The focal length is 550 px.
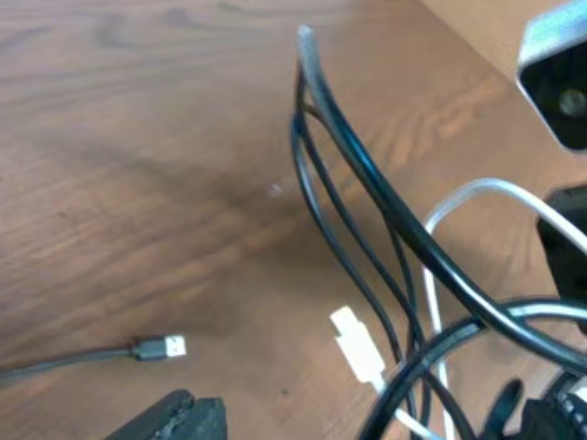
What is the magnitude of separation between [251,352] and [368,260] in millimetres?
147

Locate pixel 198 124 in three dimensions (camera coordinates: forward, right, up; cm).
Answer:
(51.8, -8.4, 8.7)

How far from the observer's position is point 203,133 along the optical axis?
0.513 meters

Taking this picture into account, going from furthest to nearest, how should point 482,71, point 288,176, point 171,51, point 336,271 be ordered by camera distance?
point 482,71 > point 171,51 > point 288,176 > point 336,271

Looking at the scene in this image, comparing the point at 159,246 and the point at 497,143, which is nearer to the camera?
the point at 159,246

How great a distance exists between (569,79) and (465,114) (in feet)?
1.952

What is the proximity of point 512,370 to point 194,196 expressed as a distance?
314 mm

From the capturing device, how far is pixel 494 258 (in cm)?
54.9

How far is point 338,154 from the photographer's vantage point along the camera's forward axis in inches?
22.17

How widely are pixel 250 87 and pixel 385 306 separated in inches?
10.73

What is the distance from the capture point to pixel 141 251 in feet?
1.356

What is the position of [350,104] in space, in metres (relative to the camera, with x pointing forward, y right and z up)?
(0.629, 0.067, 0.133)

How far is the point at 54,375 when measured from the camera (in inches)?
13.39

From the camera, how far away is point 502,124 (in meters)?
0.743

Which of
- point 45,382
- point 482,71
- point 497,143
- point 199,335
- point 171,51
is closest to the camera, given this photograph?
point 45,382

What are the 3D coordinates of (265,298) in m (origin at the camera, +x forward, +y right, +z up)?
(0.423, -0.020, -0.060)

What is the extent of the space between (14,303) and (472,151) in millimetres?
519

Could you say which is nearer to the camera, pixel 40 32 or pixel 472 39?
pixel 40 32

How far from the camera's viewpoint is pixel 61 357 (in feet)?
1.144

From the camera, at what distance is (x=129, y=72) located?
52.9cm

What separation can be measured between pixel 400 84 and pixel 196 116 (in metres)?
0.301

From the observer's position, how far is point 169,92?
20.95 inches
